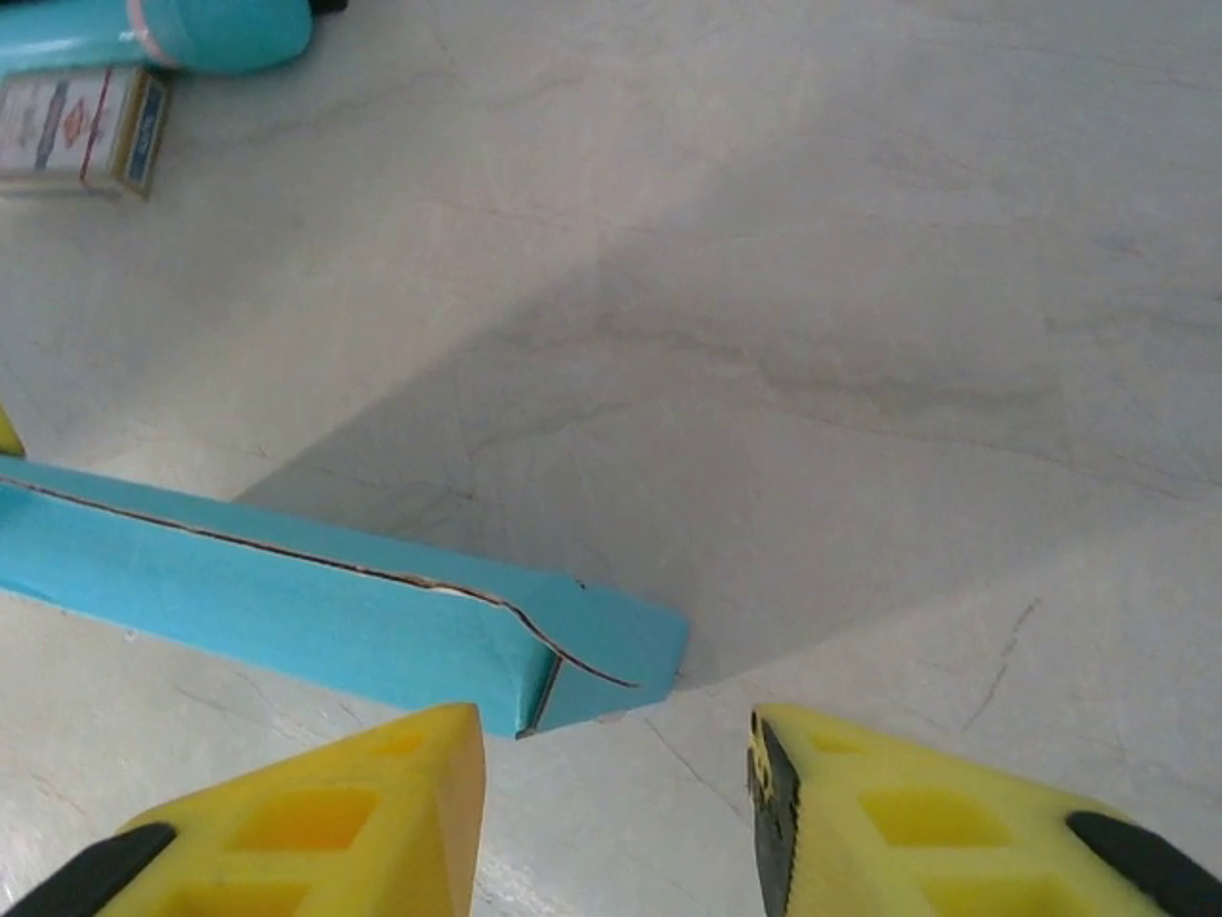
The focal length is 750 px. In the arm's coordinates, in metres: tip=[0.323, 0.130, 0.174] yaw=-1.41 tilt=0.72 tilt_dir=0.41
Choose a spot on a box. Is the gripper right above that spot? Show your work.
Box: at (79, 128)
Spot straight below the gripper: (717, 678)
Offset right in the picture: about -0.284 m
Offset up in the picture: about 0.246 m
Picture right, in the arm's axes = (cos(yaw), sin(yaw)) = (cos(-1.41), sin(-1.41)) = (0.160, -0.987)
Picture up, in the arm's axes = (-sin(yaw), cos(yaw)) = (0.987, 0.160)
Move = offset right * picture right + offset up * picture up = -0.284 * (0.160, -0.987) + 0.246 * (0.987, 0.160) = (0.197, 0.320) m
New position = tip + move = (0.323, 0.130) + (0.197, 0.320) = (0.520, 0.450) m
Length of the move = sqrt(0.197^2 + 0.320^2) = 0.376 m
Lined up (within 0.02 m)? 0.376 >= 0.02, so no
